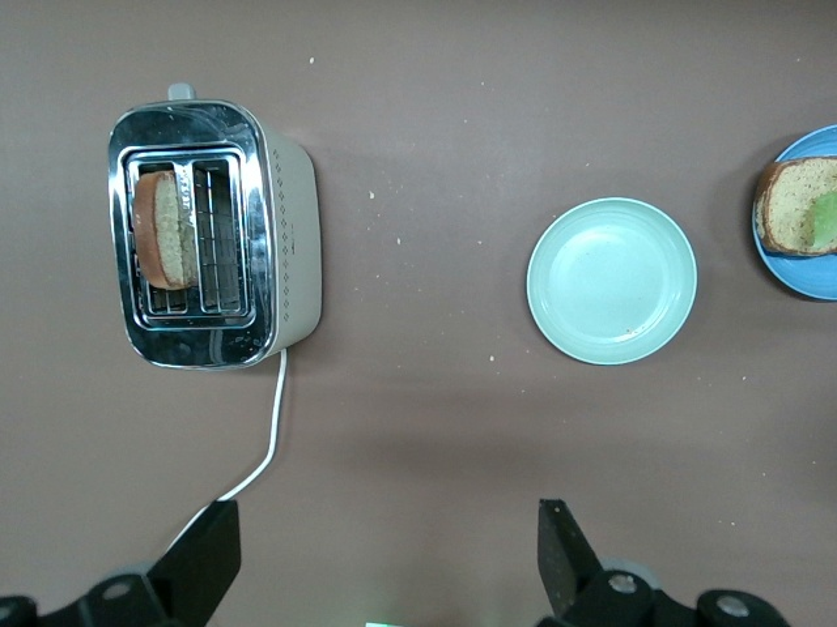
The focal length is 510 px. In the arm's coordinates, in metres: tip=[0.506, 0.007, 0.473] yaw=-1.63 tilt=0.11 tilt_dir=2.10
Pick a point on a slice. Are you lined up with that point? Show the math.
Slice: at (164, 231)
Spot straight below the gripper: (449, 312)
Offset right in the picture ≈ -0.232 m
Offset up in the picture ≈ 0.100 m
Picture right, in the arm's axes = (cos(yaw), sin(yaw)) = (cos(-1.63), sin(-1.63)) = (-0.059, -0.998)
Picture up, in the arm's axes = (-sin(yaw), cos(yaw)) = (0.998, -0.059)
Move = offset right · picture right + offset up · picture up = -0.232 · (-0.059, -0.998) + 0.100 · (0.998, -0.059) = (0.113, 0.226) m
New position = tip + move = (0.506, 0.007) + (0.113, 0.226) = (0.619, 0.233) m
Distance to move = √(0.113² + 0.226²) = 0.253 m
Lined up (within 0.02 m)? 0.253 ≥ 0.02, so no
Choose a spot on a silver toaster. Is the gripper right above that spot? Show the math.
Silver toaster: at (245, 179)
Spot straight below the gripper: (449, 312)
Offset right in the picture ≈ -0.173 m
Offset up in the picture ≈ 0.146 m
Picture right, in the arm's axes = (cos(yaw), sin(yaw)) = (cos(-1.63), sin(-1.63)) = (-0.059, -0.998)
Picture up, in the arm's axes = (-sin(yaw), cos(yaw)) = (0.998, -0.059)
Move = offset right · picture right + offset up · picture up = -0.173 · (-0.059, -0.998) + 0.146 · (0.998, -0.059) = (0.156, 0.164) m
New position = tip + move = (0.506, 0.007) + (0.156, 0.164) = (0.662, 0.171) m
Distance to move = √(0.156² + 0.164²) = 0.226 m
Lined up (within 0.02 m)? 0.226 ≥ 0.02, so no
